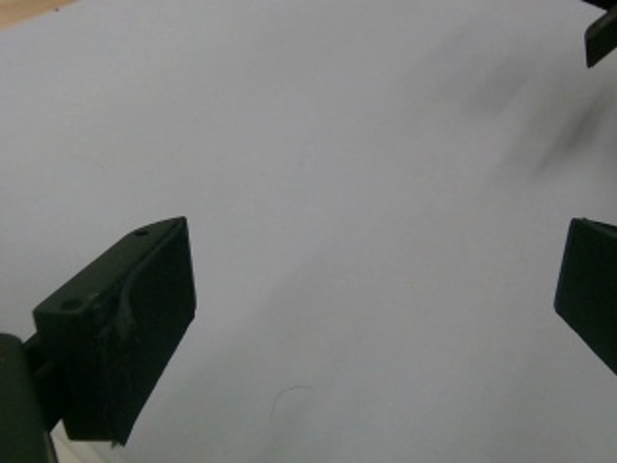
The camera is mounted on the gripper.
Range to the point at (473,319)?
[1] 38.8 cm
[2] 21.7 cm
2

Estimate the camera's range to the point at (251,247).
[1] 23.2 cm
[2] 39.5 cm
1

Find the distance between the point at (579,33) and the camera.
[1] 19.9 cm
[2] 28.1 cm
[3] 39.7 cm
3

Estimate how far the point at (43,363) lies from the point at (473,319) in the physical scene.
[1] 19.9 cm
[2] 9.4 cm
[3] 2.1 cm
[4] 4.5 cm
1

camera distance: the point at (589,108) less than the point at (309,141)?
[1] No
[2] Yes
1

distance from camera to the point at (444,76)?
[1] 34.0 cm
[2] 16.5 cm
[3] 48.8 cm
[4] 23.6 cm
1

